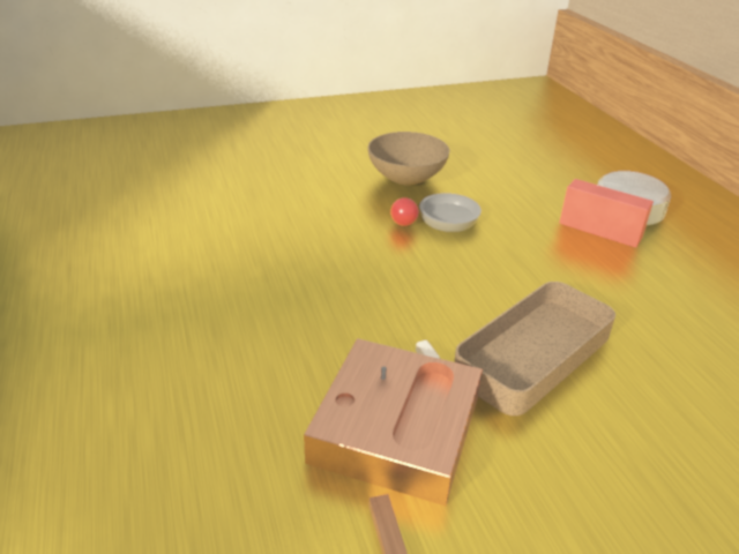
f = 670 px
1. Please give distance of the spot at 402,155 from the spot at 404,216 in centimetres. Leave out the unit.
17.0
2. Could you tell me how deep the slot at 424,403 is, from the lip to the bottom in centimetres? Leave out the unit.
1.2
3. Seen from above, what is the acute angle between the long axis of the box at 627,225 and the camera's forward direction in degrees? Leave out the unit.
58
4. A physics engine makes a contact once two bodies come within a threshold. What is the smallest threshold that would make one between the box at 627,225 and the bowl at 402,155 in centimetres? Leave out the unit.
15.6
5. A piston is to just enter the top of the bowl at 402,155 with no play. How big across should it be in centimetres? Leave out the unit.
10.2
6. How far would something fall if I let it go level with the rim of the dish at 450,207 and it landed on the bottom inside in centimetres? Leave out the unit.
1.0
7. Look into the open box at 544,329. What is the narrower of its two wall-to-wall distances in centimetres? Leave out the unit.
7.1
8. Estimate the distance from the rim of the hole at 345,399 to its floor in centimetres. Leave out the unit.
0.4
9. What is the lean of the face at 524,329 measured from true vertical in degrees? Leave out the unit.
90
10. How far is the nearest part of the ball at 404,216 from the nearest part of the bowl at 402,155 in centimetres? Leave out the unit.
5.2
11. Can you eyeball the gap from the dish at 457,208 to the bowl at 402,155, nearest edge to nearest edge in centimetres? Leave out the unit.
3.0
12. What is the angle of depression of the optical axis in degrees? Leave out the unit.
36
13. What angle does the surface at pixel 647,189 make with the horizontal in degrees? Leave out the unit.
0
